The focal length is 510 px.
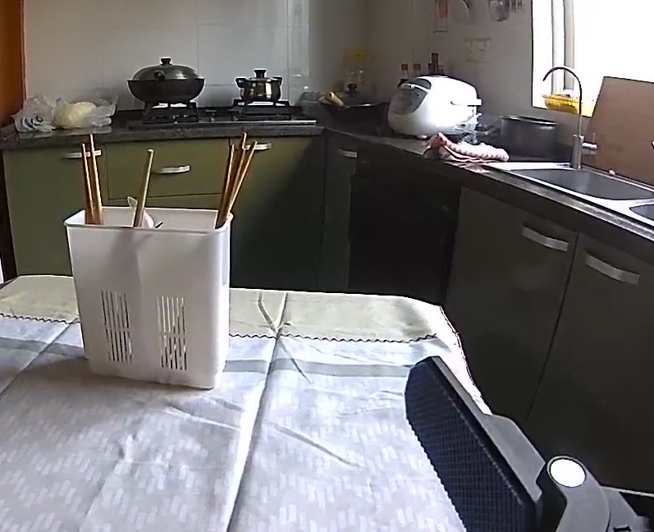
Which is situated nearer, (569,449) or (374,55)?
(569,449)

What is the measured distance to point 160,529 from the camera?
0.964 ft

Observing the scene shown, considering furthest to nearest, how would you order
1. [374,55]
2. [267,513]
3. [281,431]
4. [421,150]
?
[374,55], [421,150], [281,431], [267,513]

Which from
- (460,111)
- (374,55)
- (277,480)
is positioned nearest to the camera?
(277,480)

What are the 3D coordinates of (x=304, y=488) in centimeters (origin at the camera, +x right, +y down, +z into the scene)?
(-0.9, 16.3, 34.8)

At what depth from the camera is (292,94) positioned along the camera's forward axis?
2.427m

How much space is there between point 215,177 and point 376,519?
1704 mm

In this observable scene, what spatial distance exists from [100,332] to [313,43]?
228.5 cm

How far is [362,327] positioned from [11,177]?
1.590 meters

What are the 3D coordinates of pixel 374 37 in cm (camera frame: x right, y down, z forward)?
(29.1, -114.0, 239.5)

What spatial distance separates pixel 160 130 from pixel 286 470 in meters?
1.619

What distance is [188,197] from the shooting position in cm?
187.3

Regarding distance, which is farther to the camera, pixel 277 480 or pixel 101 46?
pixel 101 46

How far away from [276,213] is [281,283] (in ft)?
1.038

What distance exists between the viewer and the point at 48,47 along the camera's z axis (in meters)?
1.901

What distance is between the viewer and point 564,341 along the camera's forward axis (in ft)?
3.059

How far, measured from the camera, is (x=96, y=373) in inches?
17.82

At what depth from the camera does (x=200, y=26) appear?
214.8cm

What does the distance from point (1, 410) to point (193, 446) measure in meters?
0.182

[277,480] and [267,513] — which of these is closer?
[267,513]

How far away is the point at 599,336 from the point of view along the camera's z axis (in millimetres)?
842

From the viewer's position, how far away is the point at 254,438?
0.396 m

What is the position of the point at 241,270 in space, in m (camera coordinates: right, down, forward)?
(-0.352, 0.019, 2.073)
